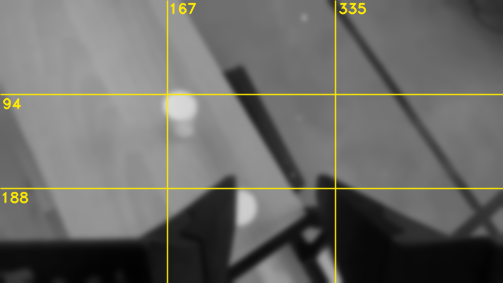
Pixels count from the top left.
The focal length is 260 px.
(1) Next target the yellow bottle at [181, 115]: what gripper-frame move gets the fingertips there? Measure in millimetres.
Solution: left 71, up 3, forward 104
